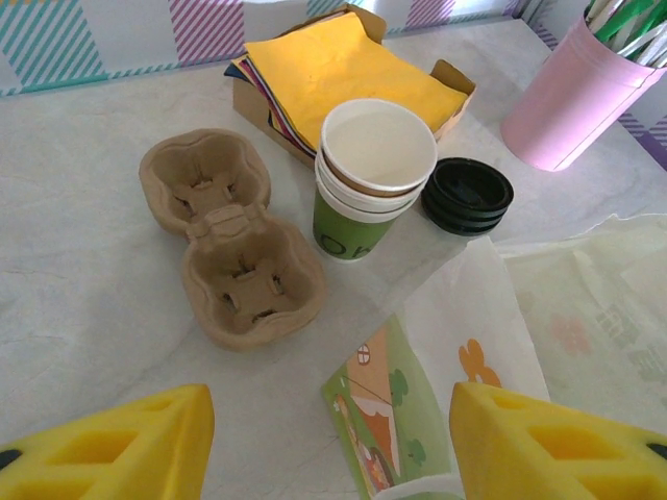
[request] Find the left/right offset of the brown cup carrier at x=229, y=234 relative to the tips of the gripper.
[reply] Approximately 8.2 centimetres left.
[request] If the end effector travels 50 centimetres straight along where it's pointed, does it stop short of the brown cup carrier at x=229, y=234? Return a boolean.
[reply] false
